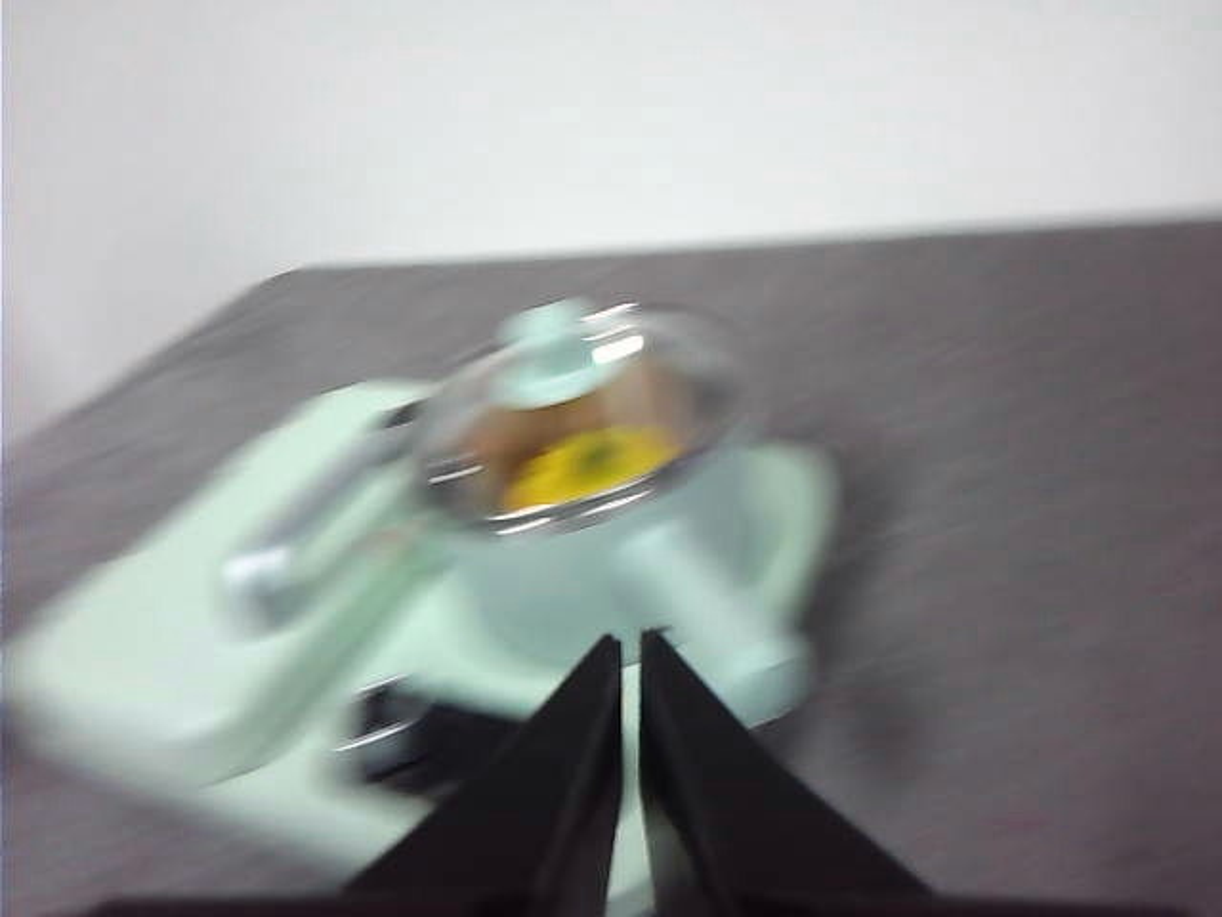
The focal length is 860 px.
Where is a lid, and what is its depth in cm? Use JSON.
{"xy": [592, 405], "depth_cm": 37.0}
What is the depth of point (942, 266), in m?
0.688
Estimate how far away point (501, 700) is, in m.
0.373
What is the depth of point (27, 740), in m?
0.502
